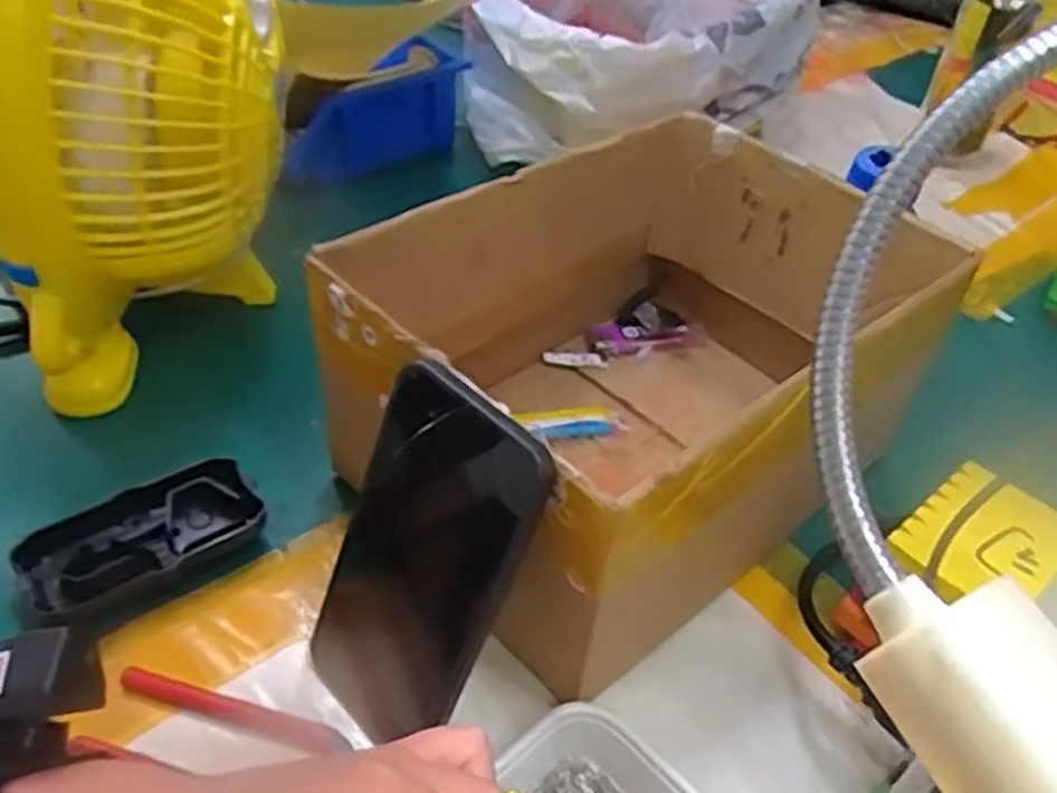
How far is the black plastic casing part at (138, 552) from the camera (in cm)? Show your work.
Edge pixels: (21, 604), (260, 497)
Actual size ≈ 12.9 cm
Size in the image = √((260 − 21)² + (604 − 497)²) = 262 px
Focal length ≈ 880 px
Depth = focal length × actual size ÷ size in the image = 880 × 12.9 ÷ 262 = 43.3 cm
